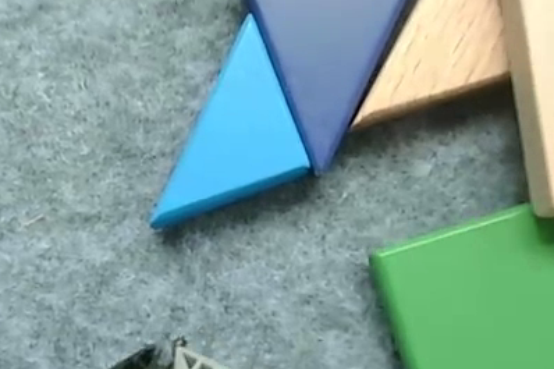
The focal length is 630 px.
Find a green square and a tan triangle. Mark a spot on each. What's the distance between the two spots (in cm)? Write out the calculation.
Green square: pixel (483, 297), depth ≈ 11.8 cm
Tan triangle: pixel (447, 53), depth ≈ 12.3 cm
Difference in the image plane ≈ 4.7 cm
Depth difference = 12.3 − 11.8 = 0.5 cm
Distance = √(difference in the image plane² + depth difference²) = √(4.7² + 0.5²) = 4.7 cm
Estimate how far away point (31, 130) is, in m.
0.140
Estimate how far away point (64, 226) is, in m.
0.138
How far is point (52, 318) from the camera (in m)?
0.137
